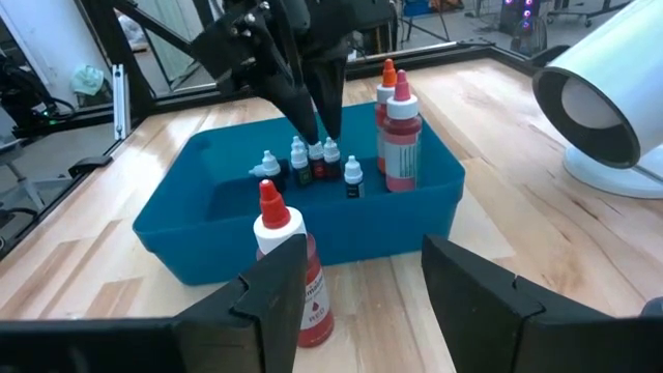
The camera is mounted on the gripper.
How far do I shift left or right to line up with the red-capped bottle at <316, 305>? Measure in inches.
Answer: 0.8 left
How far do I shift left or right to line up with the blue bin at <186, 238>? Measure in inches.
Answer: 4.6 left
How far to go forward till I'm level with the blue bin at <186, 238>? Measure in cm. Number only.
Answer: 12.2
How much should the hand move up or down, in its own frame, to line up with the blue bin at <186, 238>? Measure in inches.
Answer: 2.6 down
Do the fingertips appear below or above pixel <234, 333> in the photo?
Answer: above
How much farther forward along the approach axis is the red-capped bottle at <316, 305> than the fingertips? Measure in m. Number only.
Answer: 0.071
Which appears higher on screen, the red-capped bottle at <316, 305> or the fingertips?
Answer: the fingertips
